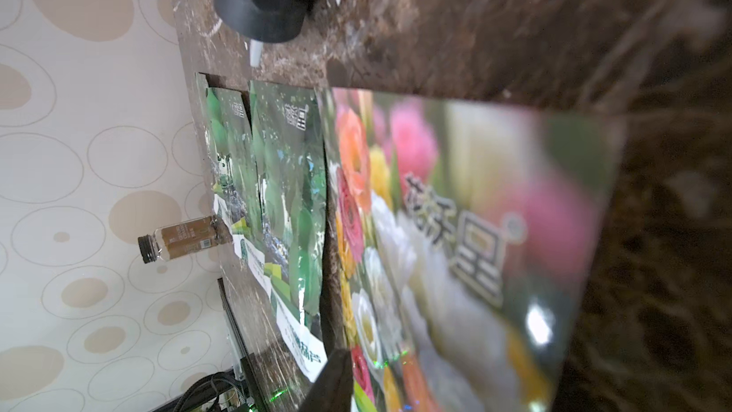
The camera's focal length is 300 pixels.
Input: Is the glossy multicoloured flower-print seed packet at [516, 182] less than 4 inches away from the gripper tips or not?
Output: Yes
